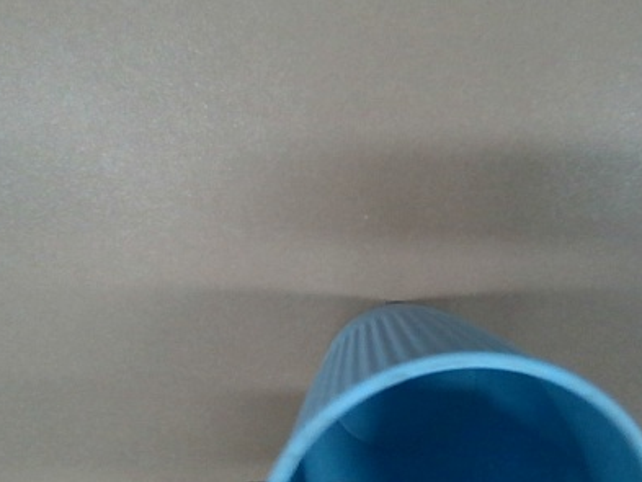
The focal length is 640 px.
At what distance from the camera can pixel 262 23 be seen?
202mm

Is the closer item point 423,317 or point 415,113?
point 423,317

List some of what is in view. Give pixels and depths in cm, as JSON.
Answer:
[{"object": "cup", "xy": [495, 464], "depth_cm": 18.0}]

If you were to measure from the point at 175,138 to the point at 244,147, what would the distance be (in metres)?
0.02

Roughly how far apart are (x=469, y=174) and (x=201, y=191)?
8.6cm

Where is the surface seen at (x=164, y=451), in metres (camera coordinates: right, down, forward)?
(-0.055, 0.074, 0.218)

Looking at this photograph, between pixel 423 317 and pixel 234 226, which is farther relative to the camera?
pixel 234 226

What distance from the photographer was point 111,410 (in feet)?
0.71

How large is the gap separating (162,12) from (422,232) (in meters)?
0.11

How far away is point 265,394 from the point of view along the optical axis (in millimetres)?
215

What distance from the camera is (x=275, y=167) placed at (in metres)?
0.21

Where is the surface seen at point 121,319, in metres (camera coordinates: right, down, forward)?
(-0.067, 0.027, 0.213)

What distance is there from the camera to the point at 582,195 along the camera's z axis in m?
0.20

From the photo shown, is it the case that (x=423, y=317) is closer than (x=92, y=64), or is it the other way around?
(x=423, y=317)

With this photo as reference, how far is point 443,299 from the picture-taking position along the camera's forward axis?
0.21m

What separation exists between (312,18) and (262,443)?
14.1 centimetres

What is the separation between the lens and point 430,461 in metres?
0.20

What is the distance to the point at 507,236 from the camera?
0.678ft
